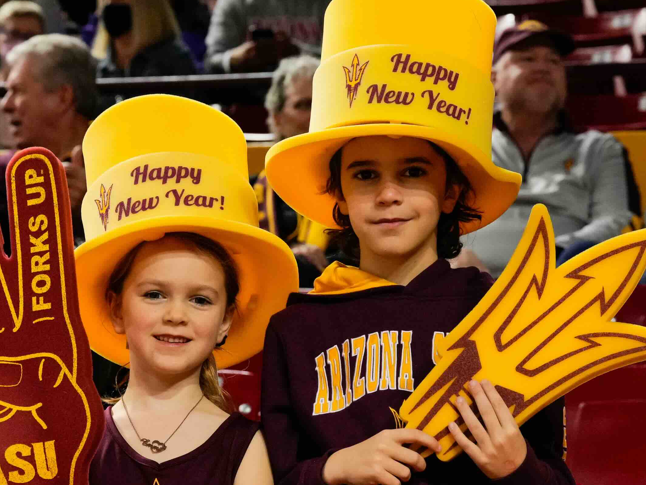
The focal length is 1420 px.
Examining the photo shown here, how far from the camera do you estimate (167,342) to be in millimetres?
2093

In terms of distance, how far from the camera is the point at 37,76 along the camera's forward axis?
4.20 m

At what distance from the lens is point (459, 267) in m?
2.21

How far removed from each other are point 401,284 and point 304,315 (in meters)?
0.15

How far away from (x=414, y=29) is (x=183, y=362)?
601 mm

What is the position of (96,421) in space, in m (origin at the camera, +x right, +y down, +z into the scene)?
(-0.33, 0.26, 2.03)

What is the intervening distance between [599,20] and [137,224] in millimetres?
5951

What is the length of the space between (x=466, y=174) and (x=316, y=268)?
166 centimetres

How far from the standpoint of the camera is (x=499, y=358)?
6.30 ft

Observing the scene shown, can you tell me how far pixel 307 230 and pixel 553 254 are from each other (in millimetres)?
2184

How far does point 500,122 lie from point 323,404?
2.95 m

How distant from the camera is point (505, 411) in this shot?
74.4 inches

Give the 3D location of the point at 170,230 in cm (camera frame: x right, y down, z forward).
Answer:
(-23, -2, 213)

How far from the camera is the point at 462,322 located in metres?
1.95

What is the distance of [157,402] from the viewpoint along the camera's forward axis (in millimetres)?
2133

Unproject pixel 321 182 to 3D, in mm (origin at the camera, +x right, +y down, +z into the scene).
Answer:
(-3, -93, 2202)

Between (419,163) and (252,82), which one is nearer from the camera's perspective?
(419,163)

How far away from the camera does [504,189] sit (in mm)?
2138

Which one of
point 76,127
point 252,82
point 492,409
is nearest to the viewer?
point 492,409

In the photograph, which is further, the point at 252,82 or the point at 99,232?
the point at 252,82

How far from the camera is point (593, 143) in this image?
4.67 m

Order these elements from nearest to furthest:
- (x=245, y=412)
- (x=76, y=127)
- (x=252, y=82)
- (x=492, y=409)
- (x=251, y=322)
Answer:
(x=492, y=409) → (x=251, y=322) → (x=245, y=412) → (x=76, y=127) → (x=252, y=82)

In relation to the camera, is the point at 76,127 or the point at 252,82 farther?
the point at 252,82
